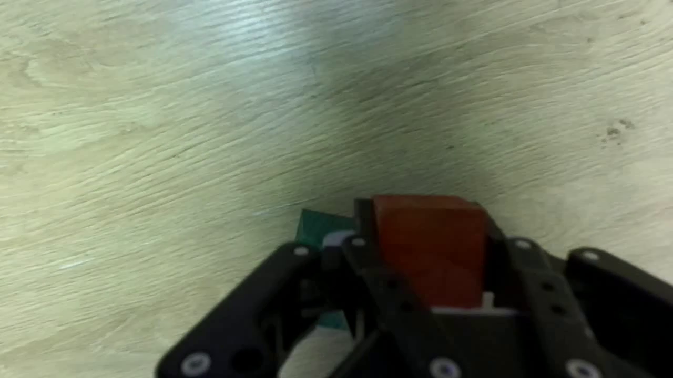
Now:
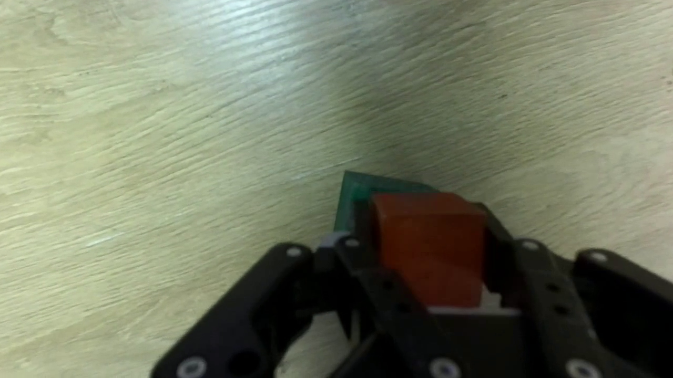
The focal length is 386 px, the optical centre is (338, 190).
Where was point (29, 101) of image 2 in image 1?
[5, 137]
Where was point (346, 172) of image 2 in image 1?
[303, 210]
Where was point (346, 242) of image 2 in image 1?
on the gripper
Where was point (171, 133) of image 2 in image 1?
[139, 170]
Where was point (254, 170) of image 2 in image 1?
[217, 206]
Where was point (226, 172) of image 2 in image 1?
[192, 207]
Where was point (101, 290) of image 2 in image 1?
[74, 308]
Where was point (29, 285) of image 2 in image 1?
[6, 301]
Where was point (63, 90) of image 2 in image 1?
[37, 128]
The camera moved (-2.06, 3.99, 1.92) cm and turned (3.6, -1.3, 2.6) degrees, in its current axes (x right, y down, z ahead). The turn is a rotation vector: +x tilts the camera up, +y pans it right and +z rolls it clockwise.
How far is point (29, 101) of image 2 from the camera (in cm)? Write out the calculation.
In image 1: (5, 137)
Lens distortion: small
With the camera's turn undone = (5, 137) rotated by (-3.6, 1.3, -2.6) degrees = (20, 177)
Disparity in y = 177 - 101 = 76 px
Pixels from centre = 177 - 190 = -13 px
Depth = (focal length * move down - pixels from centre * move ahead) / disparity = (386 * 3.99 - (-13) * 1.92) / 76 = (1540.14 - (-24.96)) / 76 = 1565.1 / 76 = 20.6 cm
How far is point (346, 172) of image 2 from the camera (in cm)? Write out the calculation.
In image 1: (303, 210)
Lens distortion: small
With the camera's turn undone = (303, 210) rotated by (-3.6, 1.3, -2.6) degrees = (313, 236)
Disparity in y = 236 - 172 = 64 px
Pixels from centre = 236 - 190 = 46 px
Depth = (focal length * move down - pixels from centre * move ahead) / disparity = (386 * 3.99 - 46 * 1.92) / 64 = (1540.14 - 88.32) / 64 = 1451.82 / 64 = 22.7 cm
